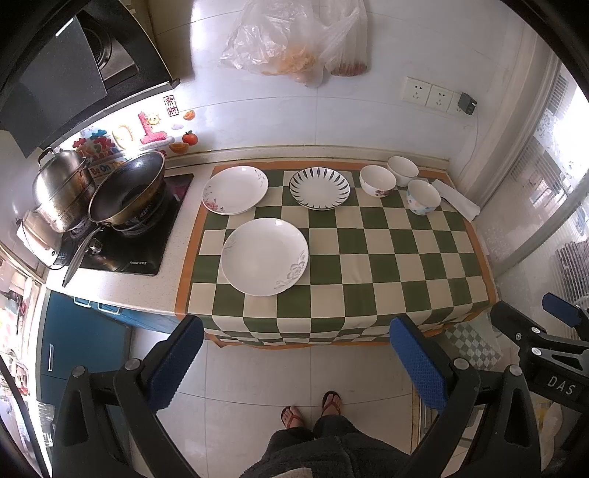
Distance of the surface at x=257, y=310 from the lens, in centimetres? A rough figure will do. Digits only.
49
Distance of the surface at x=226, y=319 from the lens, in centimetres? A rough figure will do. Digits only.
49
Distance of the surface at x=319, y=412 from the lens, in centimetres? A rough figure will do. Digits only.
95
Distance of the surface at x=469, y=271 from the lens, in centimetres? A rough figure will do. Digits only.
52
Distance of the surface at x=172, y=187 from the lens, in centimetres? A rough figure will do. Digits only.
70
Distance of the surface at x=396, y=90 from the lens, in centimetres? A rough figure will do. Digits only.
51
